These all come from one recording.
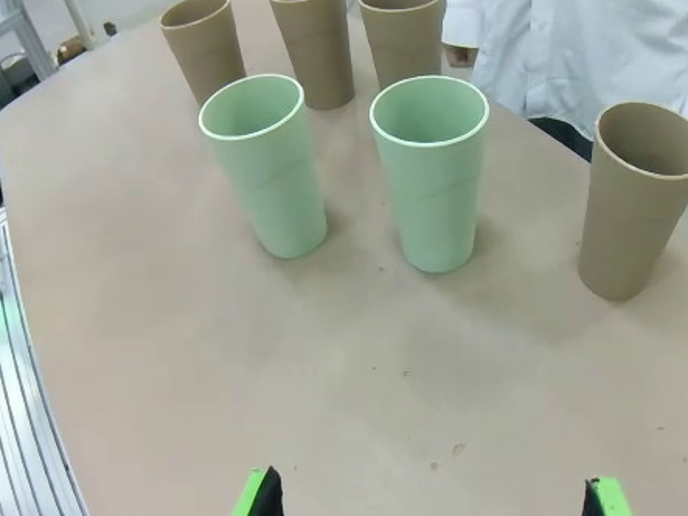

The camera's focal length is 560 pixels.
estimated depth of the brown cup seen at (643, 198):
345 mm
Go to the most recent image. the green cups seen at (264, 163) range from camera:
444 mm
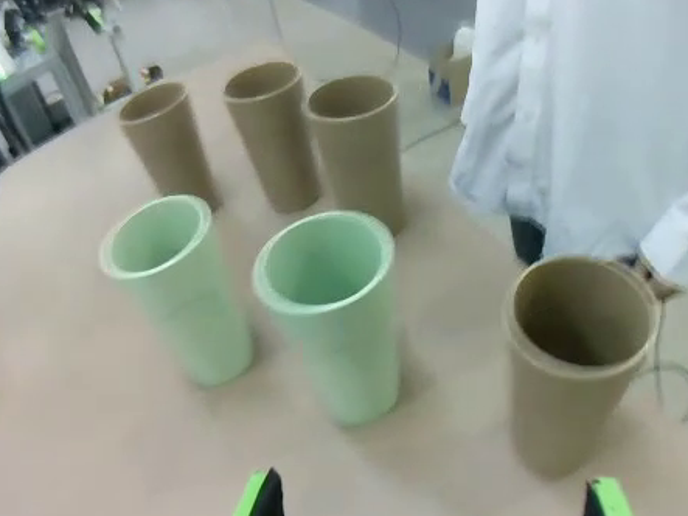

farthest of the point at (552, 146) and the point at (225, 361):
The point at (552, 146)
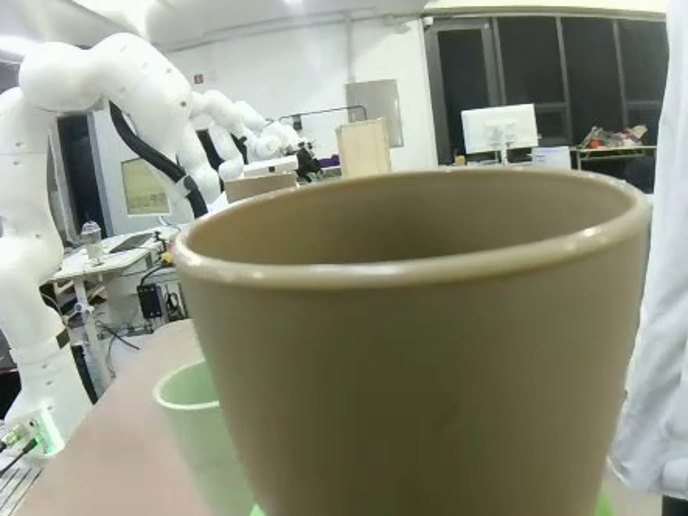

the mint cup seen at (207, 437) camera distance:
353 mm
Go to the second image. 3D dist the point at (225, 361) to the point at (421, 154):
1923 mm
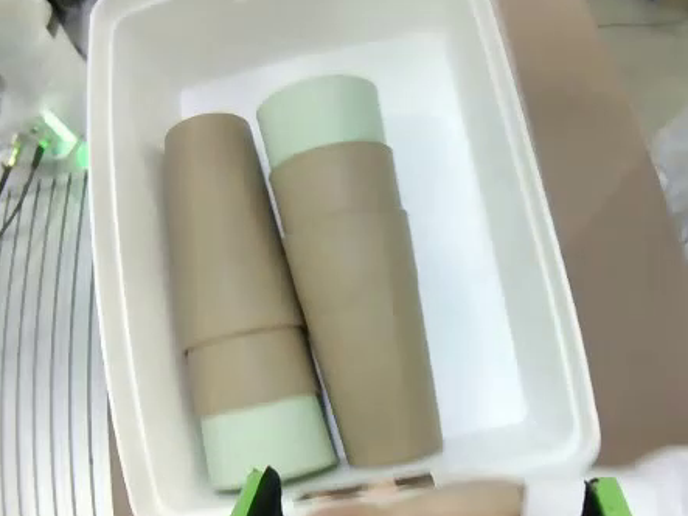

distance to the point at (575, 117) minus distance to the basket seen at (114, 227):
284 mm
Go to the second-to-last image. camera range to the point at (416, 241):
119 mm
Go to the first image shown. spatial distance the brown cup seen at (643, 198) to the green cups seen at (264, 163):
289 mm
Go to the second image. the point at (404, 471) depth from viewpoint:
411 mm
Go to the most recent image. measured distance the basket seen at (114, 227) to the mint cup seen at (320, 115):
137 mm
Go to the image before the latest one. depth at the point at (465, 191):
114 mm
